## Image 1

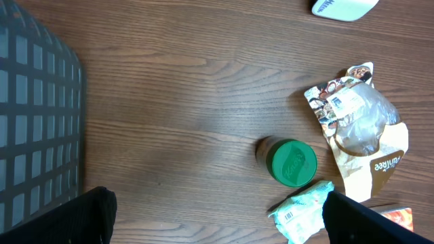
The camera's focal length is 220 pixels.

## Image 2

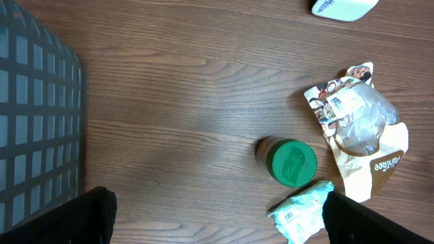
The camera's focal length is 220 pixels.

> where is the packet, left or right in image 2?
right
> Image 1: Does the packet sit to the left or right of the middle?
right
